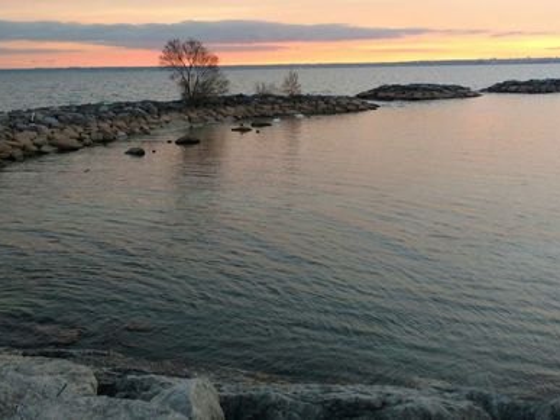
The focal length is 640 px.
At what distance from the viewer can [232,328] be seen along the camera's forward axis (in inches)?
452

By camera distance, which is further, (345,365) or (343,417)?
(345,365)

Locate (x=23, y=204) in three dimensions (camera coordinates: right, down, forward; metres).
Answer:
(-9.05, -0.18, 22.15)

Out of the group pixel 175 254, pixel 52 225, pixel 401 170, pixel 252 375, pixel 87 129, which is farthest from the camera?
pixel 87 129

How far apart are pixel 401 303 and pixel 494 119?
49.6m

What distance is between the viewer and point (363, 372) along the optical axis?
32.4 ft

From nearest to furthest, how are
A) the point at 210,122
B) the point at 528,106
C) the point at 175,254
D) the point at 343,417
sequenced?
1. the point at 343,417
2. the point at 175,254
3. the point at 210,122
4. the point at 528,106

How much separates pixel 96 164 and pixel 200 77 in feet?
112

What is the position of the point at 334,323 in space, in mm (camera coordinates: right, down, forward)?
(991, 2062, 11741)

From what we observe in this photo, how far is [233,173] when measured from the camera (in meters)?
29.6

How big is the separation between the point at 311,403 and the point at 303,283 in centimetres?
675

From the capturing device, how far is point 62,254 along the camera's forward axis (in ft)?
52.5

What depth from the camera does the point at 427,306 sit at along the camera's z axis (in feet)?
41.6

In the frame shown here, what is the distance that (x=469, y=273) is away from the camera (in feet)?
48.0

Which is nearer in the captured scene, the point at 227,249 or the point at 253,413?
the point at 253,413

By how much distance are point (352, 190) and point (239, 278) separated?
11.2 m

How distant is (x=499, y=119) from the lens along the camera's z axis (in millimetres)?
58464

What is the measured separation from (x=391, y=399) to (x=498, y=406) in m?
1.25

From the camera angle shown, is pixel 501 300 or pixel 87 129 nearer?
pixel 501 300

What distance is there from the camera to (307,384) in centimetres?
877

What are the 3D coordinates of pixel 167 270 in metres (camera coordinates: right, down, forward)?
(-2.62, 1.39, 14.76)

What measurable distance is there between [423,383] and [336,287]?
4338 millimetres

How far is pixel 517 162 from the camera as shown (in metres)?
31.6
